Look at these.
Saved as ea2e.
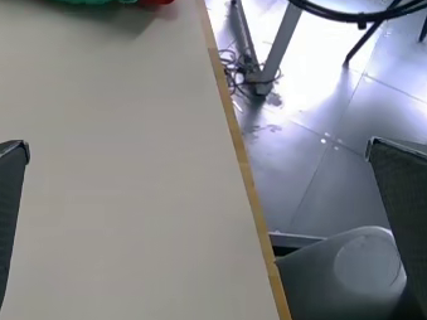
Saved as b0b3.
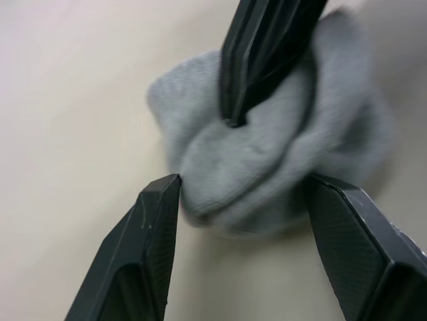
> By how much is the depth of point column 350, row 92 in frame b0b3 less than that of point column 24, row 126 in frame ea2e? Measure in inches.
8.6
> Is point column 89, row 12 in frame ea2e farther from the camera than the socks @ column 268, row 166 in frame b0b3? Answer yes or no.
yes
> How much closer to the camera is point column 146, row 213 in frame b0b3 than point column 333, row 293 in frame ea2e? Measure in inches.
14.2
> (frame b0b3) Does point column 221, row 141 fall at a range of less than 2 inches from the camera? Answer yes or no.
no
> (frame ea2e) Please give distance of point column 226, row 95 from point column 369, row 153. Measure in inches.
10.8
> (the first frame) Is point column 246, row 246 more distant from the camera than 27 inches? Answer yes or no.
no
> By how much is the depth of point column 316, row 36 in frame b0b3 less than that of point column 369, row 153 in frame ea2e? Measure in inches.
0.9
